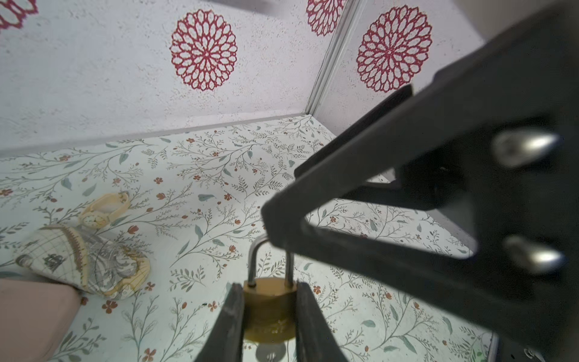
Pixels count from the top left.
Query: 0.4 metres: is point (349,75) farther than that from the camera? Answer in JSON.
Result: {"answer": true}
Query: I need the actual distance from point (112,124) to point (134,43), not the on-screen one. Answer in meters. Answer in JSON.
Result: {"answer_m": 0.180}
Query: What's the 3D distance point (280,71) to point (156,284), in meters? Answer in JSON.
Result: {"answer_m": 0.632}
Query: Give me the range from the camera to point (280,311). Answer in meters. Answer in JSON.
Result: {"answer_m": 0.076}
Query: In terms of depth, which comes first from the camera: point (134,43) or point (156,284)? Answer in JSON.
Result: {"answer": "point (156,284)"}
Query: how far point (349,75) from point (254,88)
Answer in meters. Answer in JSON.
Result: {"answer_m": 0.346}
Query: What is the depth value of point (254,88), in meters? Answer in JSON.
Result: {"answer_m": 0.652}
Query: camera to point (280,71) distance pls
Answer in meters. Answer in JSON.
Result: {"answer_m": 0.664}
